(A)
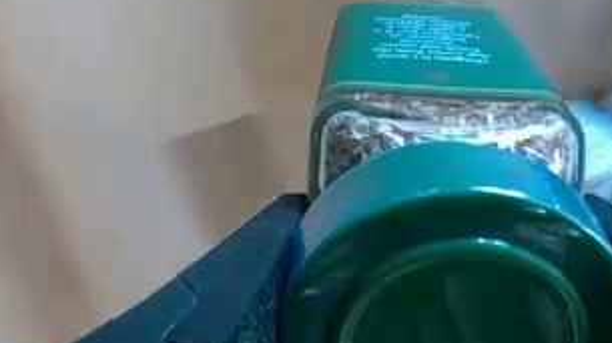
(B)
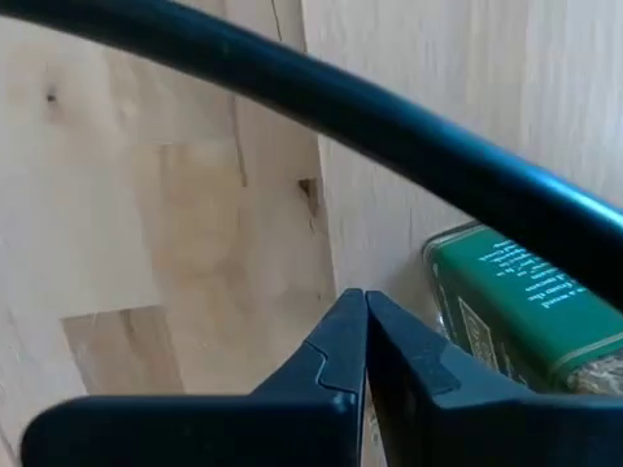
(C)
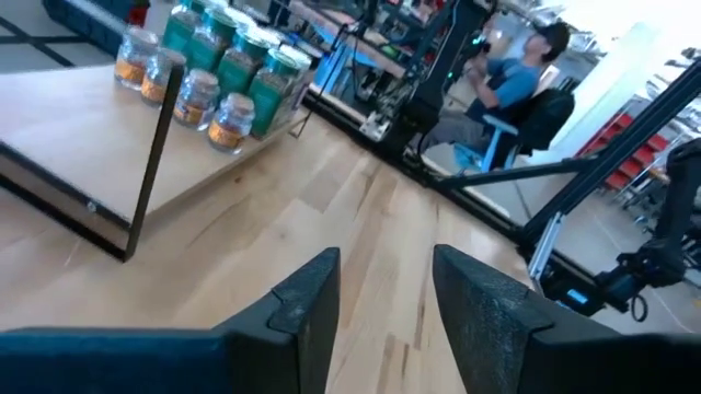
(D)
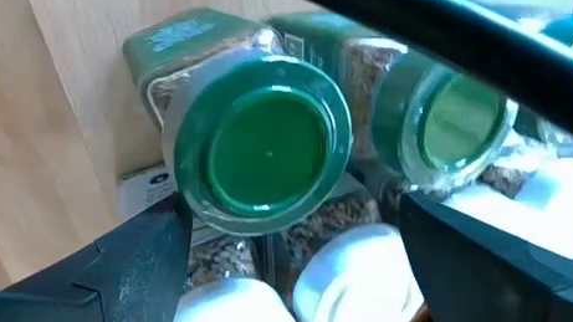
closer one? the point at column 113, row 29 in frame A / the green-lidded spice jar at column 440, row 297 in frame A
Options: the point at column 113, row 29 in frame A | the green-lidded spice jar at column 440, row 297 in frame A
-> the green-lidded spice jar at column 440, row 297 in frame A
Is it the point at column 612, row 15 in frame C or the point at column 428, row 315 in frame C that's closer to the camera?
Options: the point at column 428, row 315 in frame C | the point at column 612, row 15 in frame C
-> the point at column 428, row 315 in frame C
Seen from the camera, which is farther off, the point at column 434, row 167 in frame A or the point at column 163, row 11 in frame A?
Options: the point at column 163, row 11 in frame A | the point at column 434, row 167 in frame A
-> the point at column 163, row 11 in frame A
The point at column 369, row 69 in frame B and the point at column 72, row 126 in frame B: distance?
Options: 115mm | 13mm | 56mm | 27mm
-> 115mm
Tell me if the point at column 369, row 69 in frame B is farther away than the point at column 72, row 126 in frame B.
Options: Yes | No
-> No
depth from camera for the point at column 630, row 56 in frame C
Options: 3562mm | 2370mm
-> 3562mm
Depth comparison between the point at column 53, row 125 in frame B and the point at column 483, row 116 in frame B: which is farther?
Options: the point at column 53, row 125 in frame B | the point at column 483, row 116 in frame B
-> the point at column 53, row 125 in frame B
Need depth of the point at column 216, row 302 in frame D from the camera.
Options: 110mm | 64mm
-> 110mm
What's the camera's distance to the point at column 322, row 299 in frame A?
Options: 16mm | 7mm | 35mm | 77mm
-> 77mm
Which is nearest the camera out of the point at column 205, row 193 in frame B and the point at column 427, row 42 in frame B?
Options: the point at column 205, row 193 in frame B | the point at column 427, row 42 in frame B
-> the point at column 427, row 42 in frame B
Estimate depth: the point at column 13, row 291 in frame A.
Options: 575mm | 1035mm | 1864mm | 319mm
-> 319mm
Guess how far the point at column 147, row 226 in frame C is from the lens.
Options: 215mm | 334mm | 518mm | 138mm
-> 334mm
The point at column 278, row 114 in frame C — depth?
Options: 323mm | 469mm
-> 469mm
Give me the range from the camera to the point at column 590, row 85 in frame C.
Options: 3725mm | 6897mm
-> 3725mm
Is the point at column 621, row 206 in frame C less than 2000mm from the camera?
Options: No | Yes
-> No
